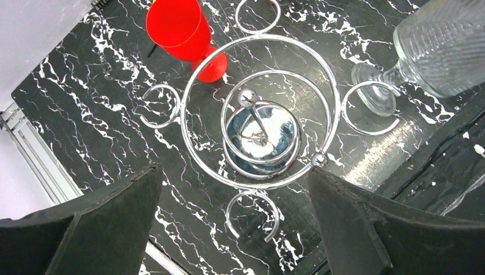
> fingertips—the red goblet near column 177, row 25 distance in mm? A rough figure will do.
325
